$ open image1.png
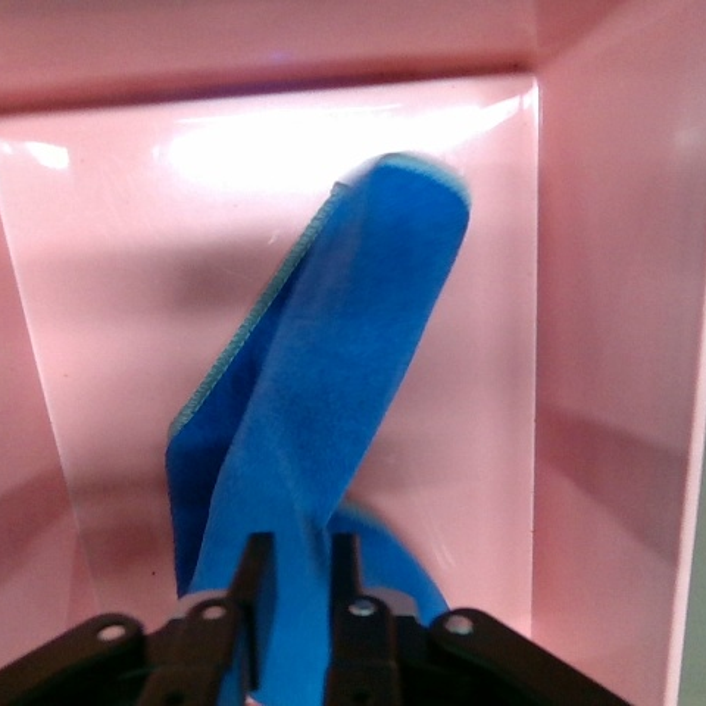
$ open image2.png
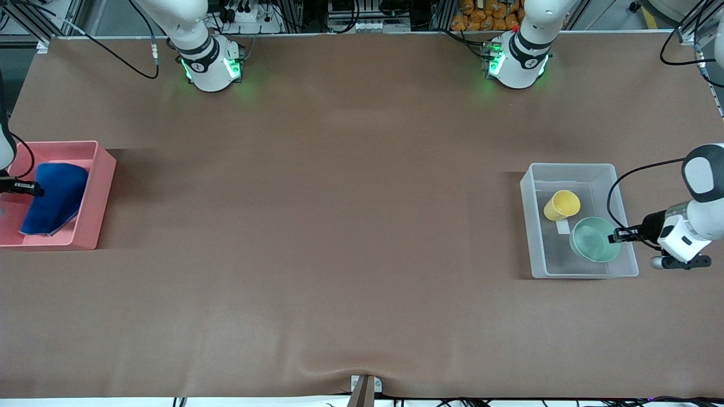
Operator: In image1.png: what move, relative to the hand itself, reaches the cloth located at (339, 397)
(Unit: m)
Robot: right by 0.010, up by 0.043, forward by 0.029
